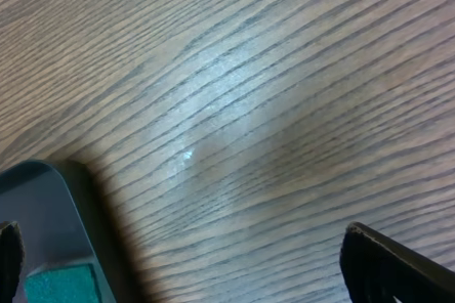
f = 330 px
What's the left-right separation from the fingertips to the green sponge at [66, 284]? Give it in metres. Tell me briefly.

About 0.085 m to the left, I think.

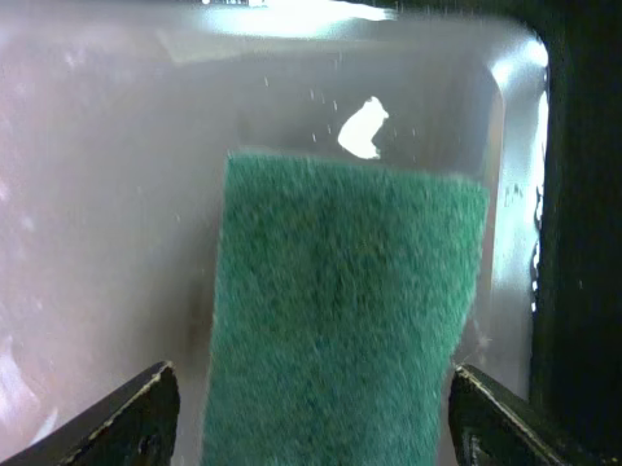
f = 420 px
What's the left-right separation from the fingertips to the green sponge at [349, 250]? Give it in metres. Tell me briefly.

About 0.008 m to the right, I think.

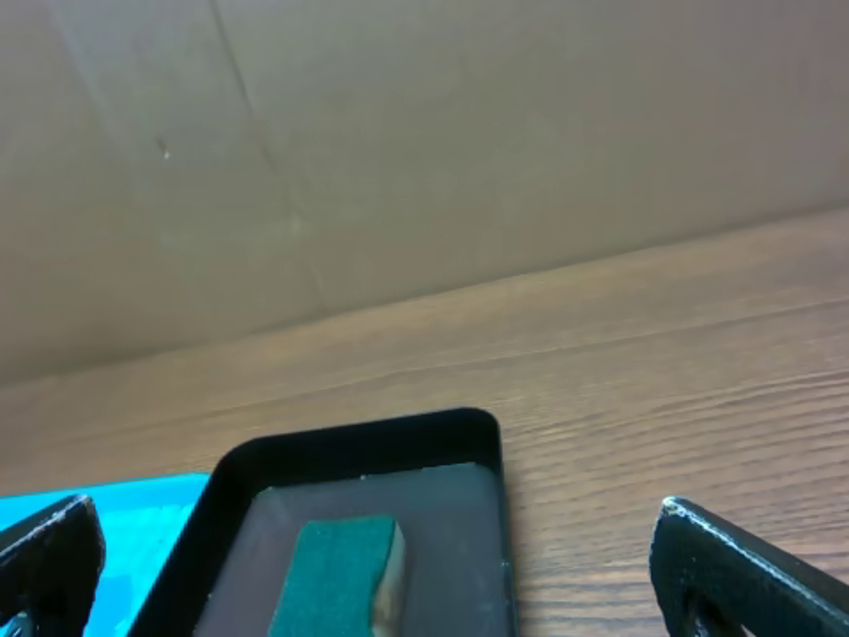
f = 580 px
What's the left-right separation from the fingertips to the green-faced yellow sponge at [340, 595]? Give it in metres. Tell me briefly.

About 0.016 m to the left, I think.

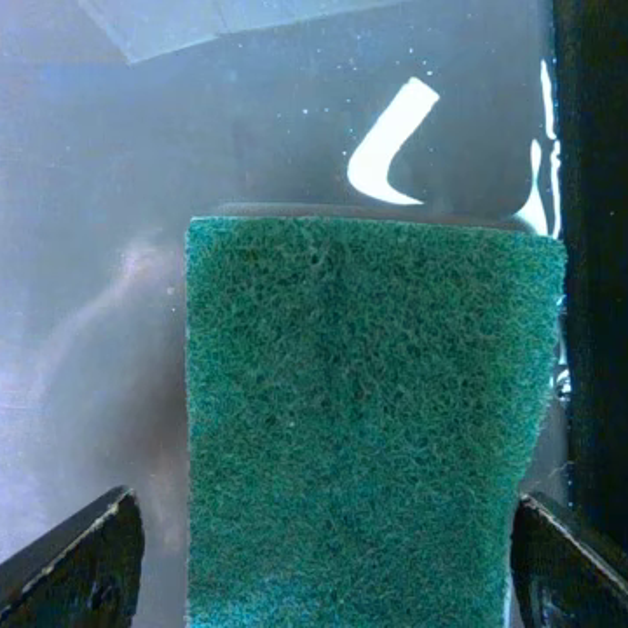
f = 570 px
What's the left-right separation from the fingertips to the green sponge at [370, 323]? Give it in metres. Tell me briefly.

About 0.007 m to the right, I think.

